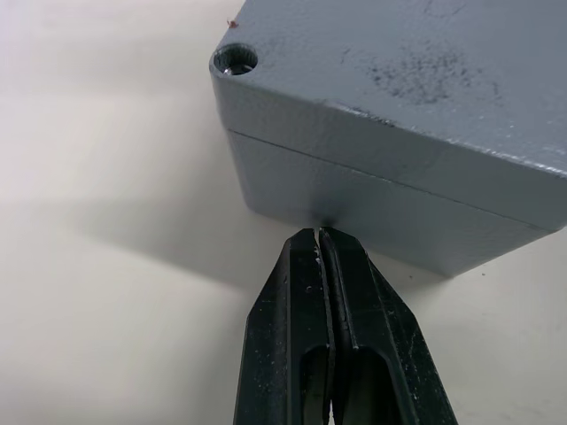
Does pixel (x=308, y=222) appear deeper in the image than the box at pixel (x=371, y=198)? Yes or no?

yes

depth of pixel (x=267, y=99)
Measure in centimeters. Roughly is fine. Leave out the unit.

6

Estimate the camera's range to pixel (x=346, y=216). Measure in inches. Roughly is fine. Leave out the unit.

3

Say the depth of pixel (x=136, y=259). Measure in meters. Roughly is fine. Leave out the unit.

0.12

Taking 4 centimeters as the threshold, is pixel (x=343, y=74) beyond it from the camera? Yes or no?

yes

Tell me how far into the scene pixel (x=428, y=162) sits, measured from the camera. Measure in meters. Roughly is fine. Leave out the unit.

0.06

